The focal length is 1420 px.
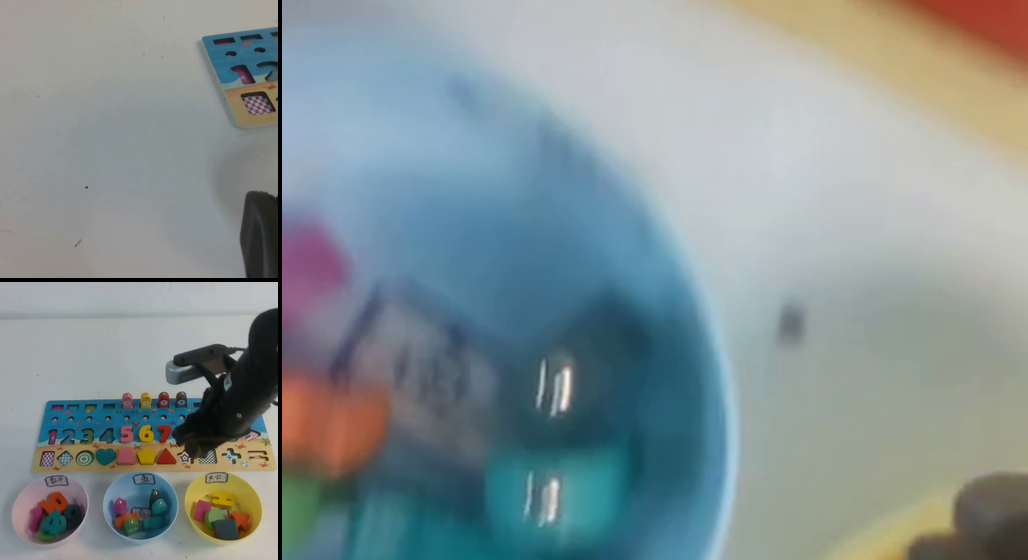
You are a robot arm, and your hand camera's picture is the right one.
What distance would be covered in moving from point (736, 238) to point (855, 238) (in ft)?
0.067

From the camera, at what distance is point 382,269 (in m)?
0.258

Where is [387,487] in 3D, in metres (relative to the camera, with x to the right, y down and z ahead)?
(-0.047, 0.036, 0.246)

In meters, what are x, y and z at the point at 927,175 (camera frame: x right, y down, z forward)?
(0.046, -0.018, 0.244)

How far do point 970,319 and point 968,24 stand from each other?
50 millimetres

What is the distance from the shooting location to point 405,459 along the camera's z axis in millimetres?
257

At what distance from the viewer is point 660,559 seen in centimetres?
23.6

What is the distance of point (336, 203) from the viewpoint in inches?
10.08

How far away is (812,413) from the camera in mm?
251

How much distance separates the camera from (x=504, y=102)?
0.740 ft

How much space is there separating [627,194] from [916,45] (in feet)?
0.188

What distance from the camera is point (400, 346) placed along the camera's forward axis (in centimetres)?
25.8

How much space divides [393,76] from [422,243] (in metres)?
0.038

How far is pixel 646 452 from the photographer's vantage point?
25.1 cm

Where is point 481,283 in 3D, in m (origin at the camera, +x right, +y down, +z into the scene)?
(-0.031, 0.001, 0.256)

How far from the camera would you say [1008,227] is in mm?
243

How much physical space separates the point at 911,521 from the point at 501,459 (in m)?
0.070

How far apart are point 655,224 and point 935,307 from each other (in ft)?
0.201
